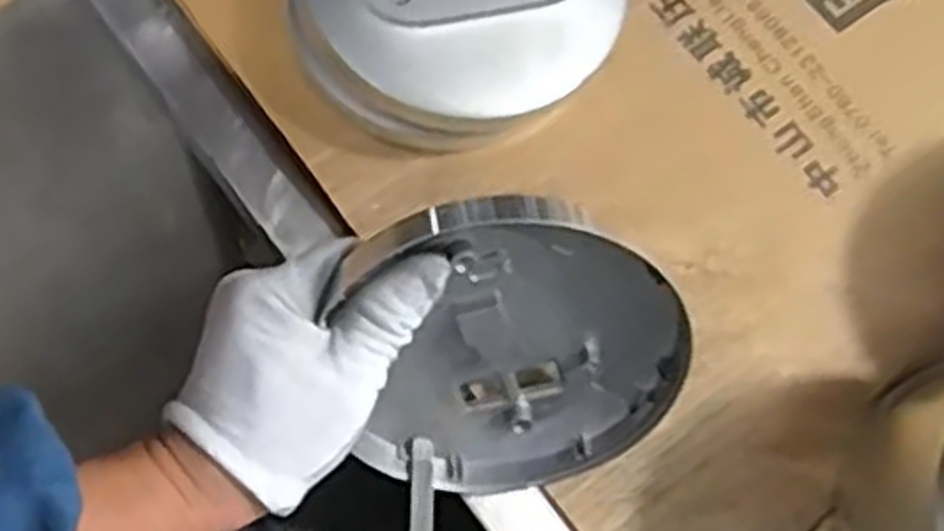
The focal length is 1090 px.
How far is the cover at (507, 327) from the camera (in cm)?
39.9
